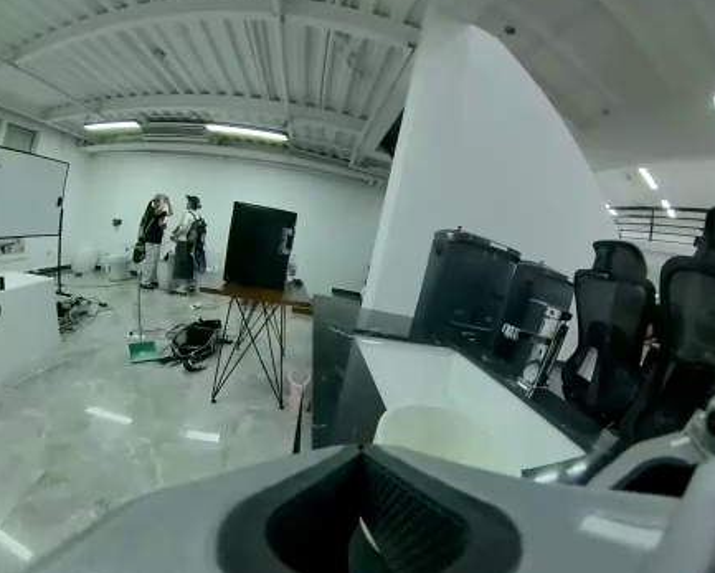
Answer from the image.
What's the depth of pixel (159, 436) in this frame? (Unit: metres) Somewhere near 0.961 m.
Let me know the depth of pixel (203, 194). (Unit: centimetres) 406.1 cm or so.
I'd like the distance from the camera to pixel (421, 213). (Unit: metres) It's 1.312 m away.
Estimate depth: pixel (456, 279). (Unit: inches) Roughly 58.9 in.
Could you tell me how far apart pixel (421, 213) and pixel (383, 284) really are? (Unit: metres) Close to 0.434 m.
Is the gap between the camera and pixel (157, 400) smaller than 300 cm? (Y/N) Y.
